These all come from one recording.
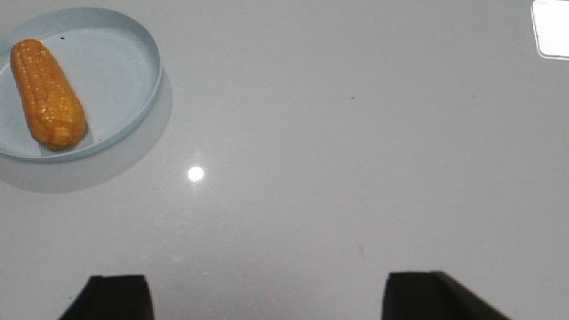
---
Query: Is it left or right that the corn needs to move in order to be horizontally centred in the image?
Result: Right
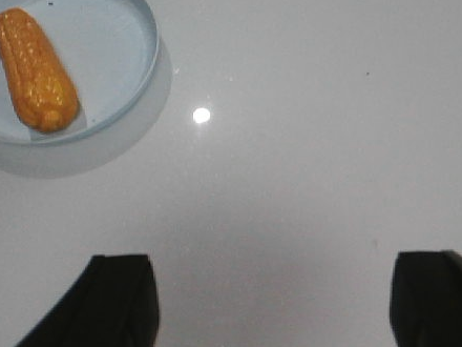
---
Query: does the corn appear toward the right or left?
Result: Left
